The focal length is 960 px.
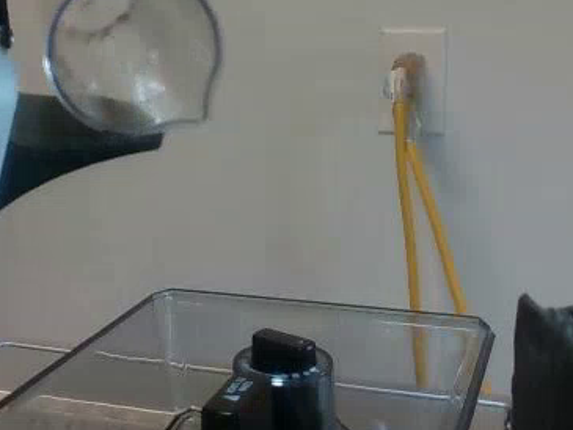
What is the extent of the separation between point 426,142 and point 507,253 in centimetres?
16.3

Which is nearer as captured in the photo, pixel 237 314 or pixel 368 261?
pixel 237 314

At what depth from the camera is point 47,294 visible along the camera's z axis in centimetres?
136.0

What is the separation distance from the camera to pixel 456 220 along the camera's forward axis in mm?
1170

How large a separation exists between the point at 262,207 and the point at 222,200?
0.056 meters

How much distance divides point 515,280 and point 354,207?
0.686ft

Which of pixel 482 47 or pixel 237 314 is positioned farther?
pixel 482 47

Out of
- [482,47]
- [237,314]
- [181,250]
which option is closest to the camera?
[237,314]

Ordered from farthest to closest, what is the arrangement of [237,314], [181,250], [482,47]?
[181,250]
[482,47]
[237,314]

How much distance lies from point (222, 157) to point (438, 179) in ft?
0.907

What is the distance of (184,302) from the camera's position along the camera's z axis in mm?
393

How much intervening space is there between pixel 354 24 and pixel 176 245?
14.89 inches

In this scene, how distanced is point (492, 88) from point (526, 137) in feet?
0.225

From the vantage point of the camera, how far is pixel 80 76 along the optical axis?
29.1 cm

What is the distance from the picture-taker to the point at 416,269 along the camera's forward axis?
1.131 m

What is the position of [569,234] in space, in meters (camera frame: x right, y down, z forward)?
(0.325, 0.022, 1.137)

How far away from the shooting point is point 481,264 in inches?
46.20

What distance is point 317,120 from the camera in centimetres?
118.8

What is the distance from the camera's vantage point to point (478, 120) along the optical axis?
113.6cm

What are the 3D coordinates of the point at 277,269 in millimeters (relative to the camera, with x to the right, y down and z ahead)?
(-12, 70, 1248)

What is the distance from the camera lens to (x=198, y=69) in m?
0.302

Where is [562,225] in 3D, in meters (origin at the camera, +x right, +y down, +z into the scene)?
(0.318, 0.011, 1.137)
